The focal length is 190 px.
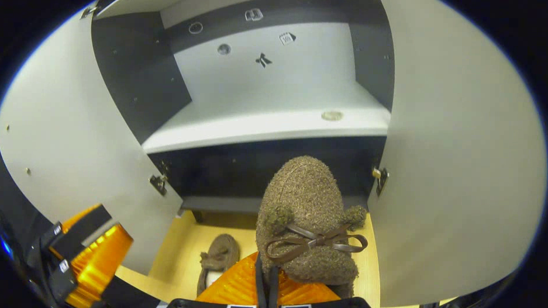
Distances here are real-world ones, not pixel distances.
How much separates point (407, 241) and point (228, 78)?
571 mm

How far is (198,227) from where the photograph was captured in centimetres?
49.3

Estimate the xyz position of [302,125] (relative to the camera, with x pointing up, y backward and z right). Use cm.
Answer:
(4.5, -25.7, 4.0)

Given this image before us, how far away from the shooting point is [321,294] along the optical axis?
70mm

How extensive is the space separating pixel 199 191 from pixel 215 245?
0.167m

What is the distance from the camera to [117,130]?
0.814ft

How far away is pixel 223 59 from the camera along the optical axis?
0.452 metres

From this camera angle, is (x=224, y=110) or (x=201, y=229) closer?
(x=224, y=110)

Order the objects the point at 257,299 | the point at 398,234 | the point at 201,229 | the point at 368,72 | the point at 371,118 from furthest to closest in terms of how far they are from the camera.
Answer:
the point at 201,229 > the point at 368,72 > the point at 371,118 > the point at 398,234 > the point at 257,299

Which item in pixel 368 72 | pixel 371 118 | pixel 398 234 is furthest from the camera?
pixel 368 72

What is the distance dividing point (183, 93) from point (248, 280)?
564 mm

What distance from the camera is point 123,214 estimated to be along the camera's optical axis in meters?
0.238

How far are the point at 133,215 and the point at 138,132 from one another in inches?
7.41

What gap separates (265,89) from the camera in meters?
0.499

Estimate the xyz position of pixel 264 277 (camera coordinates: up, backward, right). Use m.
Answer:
(-0.084, -0.090, -0.005)

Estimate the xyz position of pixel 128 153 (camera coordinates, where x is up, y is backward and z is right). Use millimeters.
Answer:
(12, -273, -269)

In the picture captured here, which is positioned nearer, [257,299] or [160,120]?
[257,299]

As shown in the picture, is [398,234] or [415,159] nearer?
[415,159]

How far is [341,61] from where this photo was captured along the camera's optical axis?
0.420m

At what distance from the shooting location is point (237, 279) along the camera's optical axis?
8.6 centimetres

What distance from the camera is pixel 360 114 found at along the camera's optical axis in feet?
0.879

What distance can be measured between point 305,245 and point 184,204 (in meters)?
0.422

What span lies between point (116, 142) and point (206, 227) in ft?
1.247
